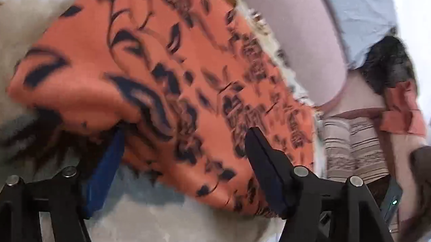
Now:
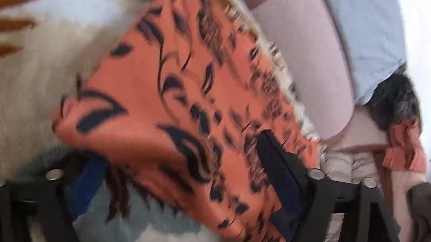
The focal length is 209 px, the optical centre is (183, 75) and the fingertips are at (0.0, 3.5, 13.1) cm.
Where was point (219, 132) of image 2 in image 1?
[192, 93]
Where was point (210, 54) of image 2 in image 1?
[176, 15]
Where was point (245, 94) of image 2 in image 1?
[221, 55]
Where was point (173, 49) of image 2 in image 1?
[126, 6]
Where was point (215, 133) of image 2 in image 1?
[187, 94]
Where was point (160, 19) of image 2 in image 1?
out of view
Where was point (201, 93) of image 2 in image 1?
[167, 52]
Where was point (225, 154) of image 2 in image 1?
[201, 116]
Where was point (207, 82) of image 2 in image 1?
[174, 41]
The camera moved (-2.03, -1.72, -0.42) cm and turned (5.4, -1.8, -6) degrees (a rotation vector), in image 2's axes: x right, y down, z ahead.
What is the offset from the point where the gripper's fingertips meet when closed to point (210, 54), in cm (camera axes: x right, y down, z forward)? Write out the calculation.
Same point in image 1: (176, 15)
Lens distortion: small
With the camera's turn undone = (176, 15) rotated by (-5.4, 1.8, 6) degrees = (188, 36)
Parallax in x = 188 − 210 = -22 px
Pixels from centre = 188 − 183 = 5 px
Depth = (focal length × move right − pixels from centre × move ahead) ÷ parallax = (209 × (-2.03) − 5 × (-0.42)) ÷ (-22) = (-424.27 − (-2.1)) ÷ (-22) = -422.17 ÷ (-22) = 19.2 cm
Right of the camera = (x − centre x) × depth ÷ focal length = (210 − 183) × 19.2 ÷ 209 = 2.5 cm
Down from the camera = (y − centre y) × depth ÷ focal length = (54 − 75) × 19.2 ÷ 209 = -1.9 cm
Offset = (right, down, depth) − fingertips = (2.5, -1.9, 19.2) − (0.0, 3.5, 13.1) = (2.5, -5.4, 6.1) cm
Between the fingers? no
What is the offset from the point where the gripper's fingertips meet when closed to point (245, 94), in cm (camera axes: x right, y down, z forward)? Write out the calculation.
Same point in image 1: (221, 55)
Lens distortion: too large to triangulate
Estimated depth ≈ 23.4 cm
Right of the camera ≈ 7.2 cm
Down from the camera ≈ 2.1 cm
Offset = (right, down, depth) − fingertips = (7.2, 2.1, 23.4) − (0.0, 3.5, 13.1) = (7.2, -1.4, 10.3) cm
Between the fingers? no
